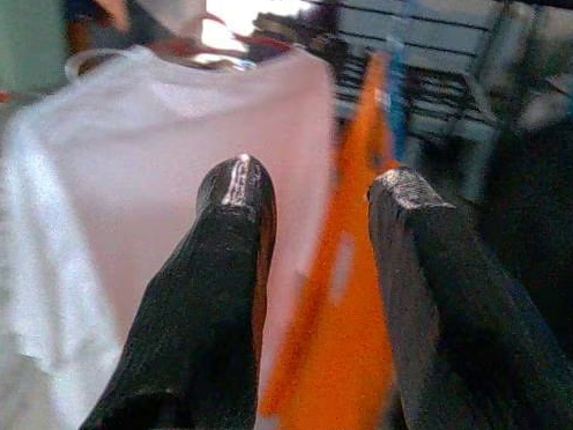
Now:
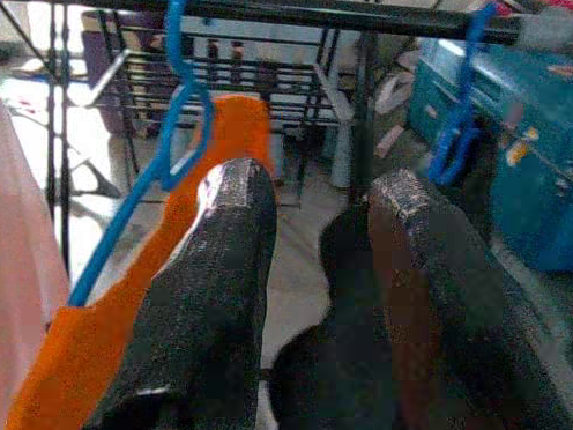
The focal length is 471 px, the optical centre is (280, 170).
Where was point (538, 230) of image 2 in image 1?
out of view
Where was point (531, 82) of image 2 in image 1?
out of view
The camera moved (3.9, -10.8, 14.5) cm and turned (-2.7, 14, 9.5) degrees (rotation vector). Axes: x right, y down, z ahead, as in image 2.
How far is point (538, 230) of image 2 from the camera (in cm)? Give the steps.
Same point in image 1: out of view, so can't triangulate
Depth: about 75.9 cm
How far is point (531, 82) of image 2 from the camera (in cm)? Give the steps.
Same point in image 1: out of view, so can't triangulate
Depth: about 79.6 cm
